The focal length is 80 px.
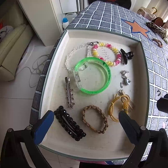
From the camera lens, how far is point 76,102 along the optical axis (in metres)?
0.158

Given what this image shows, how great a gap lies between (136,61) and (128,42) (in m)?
0.060

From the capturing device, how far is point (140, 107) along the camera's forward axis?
0.143 m

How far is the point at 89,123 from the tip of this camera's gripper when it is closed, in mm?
43

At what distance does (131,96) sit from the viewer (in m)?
0.155

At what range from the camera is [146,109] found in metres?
0.119

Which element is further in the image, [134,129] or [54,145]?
[54,145]

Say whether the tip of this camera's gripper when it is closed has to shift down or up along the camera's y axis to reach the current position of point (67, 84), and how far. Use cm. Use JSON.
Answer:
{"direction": "up", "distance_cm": 4.1}

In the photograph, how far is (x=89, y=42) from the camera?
0.195m

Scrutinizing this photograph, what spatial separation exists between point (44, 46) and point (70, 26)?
89.1cm

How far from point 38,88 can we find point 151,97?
0.295 m

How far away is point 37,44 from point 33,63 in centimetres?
34.0

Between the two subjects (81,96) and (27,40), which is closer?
(81,96)

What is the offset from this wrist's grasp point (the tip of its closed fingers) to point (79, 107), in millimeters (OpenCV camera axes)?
(-12, 6, 27)

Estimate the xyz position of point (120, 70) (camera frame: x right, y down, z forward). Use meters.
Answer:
(0.085, -0.032, 0.171)

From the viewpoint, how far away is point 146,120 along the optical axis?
0.110 meters

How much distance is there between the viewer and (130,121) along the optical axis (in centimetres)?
7.5

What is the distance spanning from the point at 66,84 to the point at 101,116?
97 millimetres

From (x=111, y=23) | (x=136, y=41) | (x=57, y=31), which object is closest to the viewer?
(x=136, y=41)

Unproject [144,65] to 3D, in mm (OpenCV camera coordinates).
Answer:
(143, -47, 148)

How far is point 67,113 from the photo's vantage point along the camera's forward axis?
0.504ft

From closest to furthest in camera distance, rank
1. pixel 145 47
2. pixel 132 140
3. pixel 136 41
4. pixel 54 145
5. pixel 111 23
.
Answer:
1. pixel 132 140
2. pixel 54 145
3. pixel 136 41
4. pixel 145 47
5. pixel 111 23

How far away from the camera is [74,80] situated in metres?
0.170

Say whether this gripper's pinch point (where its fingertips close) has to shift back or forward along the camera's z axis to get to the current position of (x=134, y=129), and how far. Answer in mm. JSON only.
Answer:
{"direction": "back", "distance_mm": 68}

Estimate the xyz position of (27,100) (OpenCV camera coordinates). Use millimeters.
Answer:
(-645, 177, 730)

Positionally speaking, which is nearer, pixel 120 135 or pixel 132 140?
pixel 132 140
